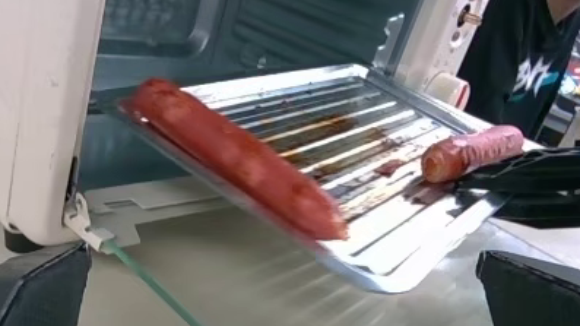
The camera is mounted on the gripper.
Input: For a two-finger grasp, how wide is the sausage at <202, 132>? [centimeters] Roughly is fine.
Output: 2 centimetres
